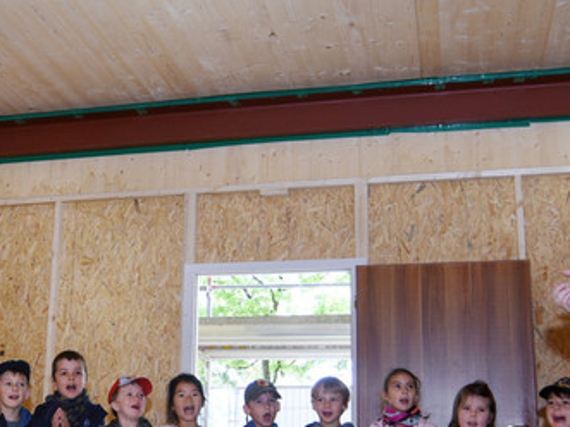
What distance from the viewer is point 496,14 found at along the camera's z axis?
5160 mm

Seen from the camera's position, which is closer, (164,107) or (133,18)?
(133,18)

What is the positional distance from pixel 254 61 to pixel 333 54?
21.0 inches

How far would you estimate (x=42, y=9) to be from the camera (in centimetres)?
506

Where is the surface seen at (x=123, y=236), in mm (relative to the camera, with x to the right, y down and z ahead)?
(-1208, 187, 6124)

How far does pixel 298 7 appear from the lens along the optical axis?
508cm

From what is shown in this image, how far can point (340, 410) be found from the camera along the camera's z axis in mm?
3956

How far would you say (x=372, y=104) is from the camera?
19.7 feet

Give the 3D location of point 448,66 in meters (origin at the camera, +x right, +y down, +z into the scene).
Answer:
(1.09, -0.97, 5.78)

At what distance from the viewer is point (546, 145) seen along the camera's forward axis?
5.69 metres

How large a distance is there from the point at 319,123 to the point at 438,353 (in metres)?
1.87

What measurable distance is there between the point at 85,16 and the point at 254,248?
190 centimetres

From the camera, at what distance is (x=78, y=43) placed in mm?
5475

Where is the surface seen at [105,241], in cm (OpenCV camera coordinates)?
(-134, 23, 614)

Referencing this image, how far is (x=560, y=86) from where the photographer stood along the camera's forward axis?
575cm

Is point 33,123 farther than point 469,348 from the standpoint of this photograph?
Yes

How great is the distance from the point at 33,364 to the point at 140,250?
3.74ft

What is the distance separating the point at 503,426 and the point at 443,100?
2271mm

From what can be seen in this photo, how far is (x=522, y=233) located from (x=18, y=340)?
367cm

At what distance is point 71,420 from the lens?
4.05 meters
